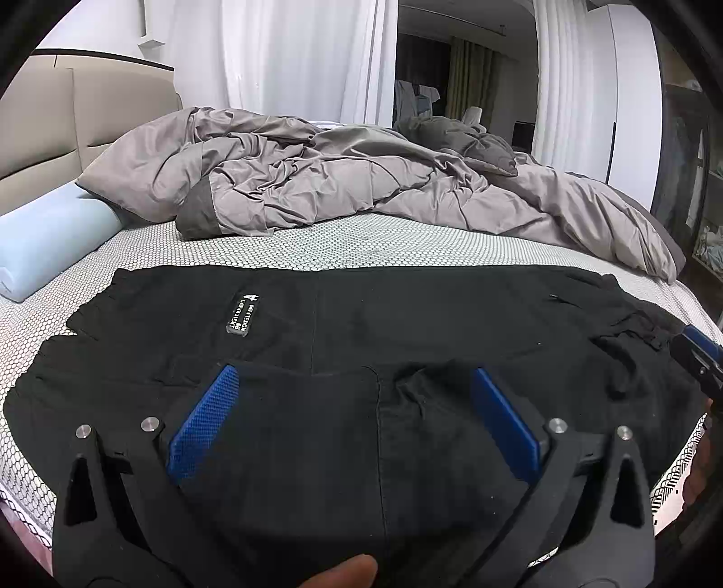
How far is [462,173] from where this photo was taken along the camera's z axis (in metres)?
0.808

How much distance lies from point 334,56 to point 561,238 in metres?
1.887

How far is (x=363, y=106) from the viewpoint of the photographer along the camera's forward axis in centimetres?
168.9

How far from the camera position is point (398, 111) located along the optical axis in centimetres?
339.2

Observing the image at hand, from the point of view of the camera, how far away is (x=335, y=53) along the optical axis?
1.480m

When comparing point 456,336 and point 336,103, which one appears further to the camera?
point 336,103

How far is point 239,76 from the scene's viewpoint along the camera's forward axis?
1.489m

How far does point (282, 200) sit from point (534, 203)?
78.0 cm

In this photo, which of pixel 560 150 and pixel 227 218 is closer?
pixel 227 218

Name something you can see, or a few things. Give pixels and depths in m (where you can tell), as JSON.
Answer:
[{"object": "small white-lettered label", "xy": [242, 314]}, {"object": "rumpled grey duvet", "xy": [339, 180], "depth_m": 0.744}, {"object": "white honeycomb-patterned sheet", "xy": [361, 239]}, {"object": "light blue pillow", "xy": [45, 244]}, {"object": "beige headboard", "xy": [54, 131]}]

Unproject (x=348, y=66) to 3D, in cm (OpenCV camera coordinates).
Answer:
(-5.1, -157.9, 152.8)

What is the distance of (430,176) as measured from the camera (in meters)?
0.839

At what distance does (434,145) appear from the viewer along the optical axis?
35.88 inches

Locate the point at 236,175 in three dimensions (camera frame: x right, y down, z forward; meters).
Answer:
(-0.326, -0.307, 0.671)

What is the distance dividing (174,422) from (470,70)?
557.2cm

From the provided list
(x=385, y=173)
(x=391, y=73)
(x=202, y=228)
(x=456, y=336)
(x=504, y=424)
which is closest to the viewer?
(x=504, y=424)

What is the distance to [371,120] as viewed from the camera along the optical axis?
175.4 cm

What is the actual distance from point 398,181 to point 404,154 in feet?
0.362
